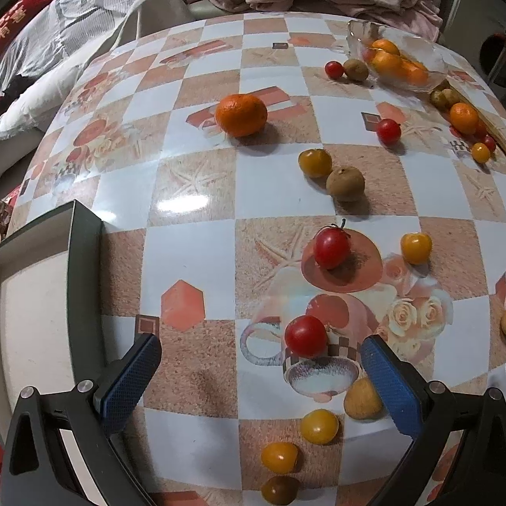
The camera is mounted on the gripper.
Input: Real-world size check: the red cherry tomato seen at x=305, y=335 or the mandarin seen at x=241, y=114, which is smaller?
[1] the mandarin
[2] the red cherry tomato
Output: 2
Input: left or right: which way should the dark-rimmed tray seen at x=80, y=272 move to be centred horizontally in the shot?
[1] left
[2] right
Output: 2
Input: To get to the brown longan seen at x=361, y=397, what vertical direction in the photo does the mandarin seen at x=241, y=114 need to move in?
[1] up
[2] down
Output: 2
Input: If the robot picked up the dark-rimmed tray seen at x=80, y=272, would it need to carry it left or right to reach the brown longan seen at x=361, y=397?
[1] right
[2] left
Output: 1
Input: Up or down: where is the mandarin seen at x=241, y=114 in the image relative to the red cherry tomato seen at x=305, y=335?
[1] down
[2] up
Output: 2
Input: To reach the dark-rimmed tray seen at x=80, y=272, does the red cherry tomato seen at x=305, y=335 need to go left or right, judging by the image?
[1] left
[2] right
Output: 1
